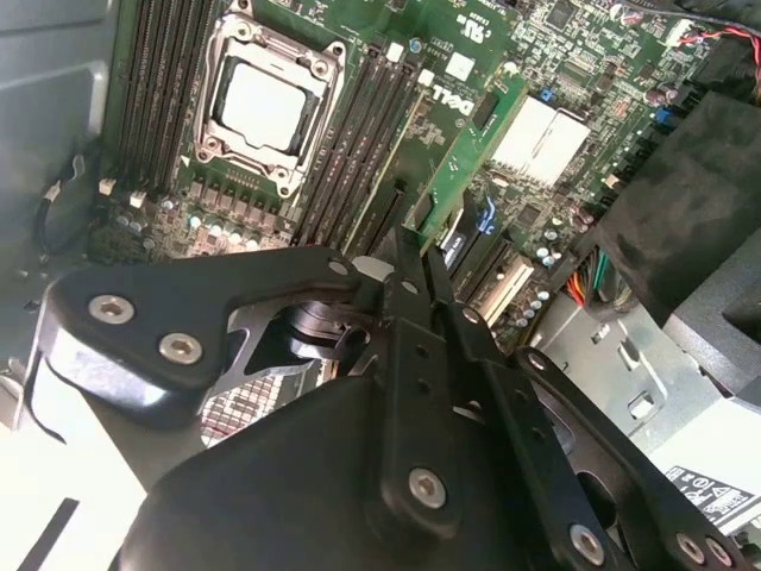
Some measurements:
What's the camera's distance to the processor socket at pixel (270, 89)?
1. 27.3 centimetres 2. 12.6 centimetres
1. 27.3 centimetres
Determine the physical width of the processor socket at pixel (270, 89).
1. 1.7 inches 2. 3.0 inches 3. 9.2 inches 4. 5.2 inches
2. 3.0 inches
